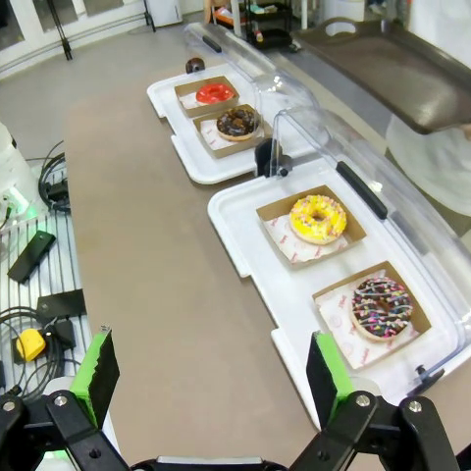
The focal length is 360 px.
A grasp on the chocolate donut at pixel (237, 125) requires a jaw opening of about 8.7 cm.
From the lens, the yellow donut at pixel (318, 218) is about 57.2 cm away.
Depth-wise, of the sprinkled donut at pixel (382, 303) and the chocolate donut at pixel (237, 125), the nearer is the sprinkled donut.
